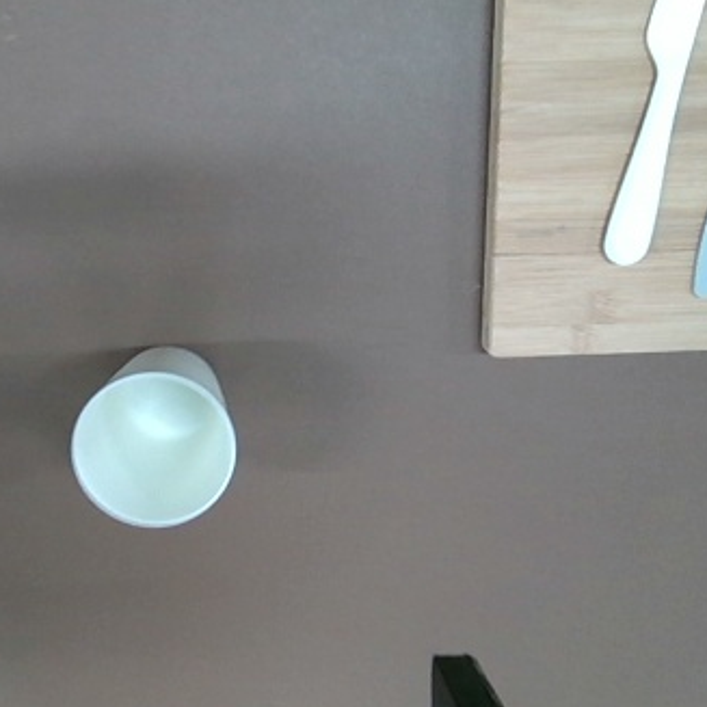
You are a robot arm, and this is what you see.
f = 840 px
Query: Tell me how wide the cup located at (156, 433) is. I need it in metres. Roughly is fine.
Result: 0.08
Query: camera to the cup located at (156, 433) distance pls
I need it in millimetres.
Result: 445
